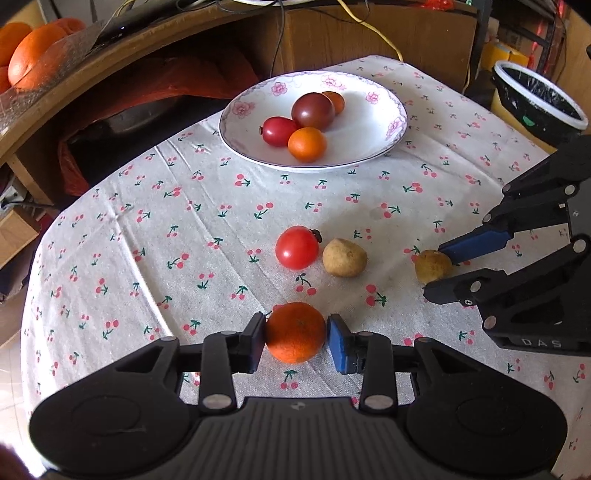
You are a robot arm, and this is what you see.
is the small orange at x=296, y=332 nearer to camera compared to the spot at pixel x=293, y=300
(Y/N)
Y
is the spot at pixel x=60, y=268 nearer to camera compared to the spot at pixel x=452, y=315
(Y/N)
N
is the spot at pixel x=320, y=345 nearer to camera compared to the spot at pixel x=199, y=311
(Y/N)
Y
is the spot at pixel x=166, y=332 nearer to camera compared to the spot at pixel x=109, y=275
(Y/N)
Y
how far is it the small orange at x=296, y=332 to the spot at pixel x=60, y=268
Report lengths in cm. Roughly is fine. Number only.
25
